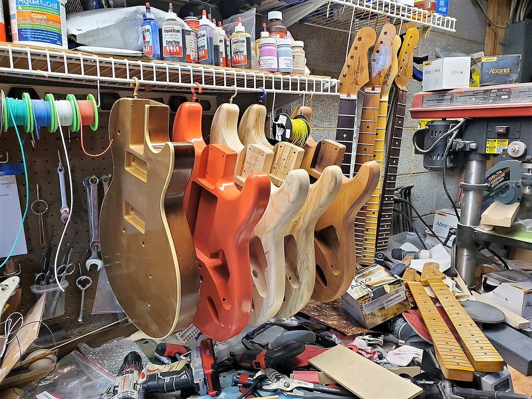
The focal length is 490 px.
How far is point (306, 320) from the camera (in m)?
1.236
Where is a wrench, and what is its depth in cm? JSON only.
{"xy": [94, 224], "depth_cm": 103.1}
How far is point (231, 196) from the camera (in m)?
0.844
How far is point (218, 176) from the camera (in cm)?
88.7
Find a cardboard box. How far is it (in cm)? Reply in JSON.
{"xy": [375, 296], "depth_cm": 118.6}
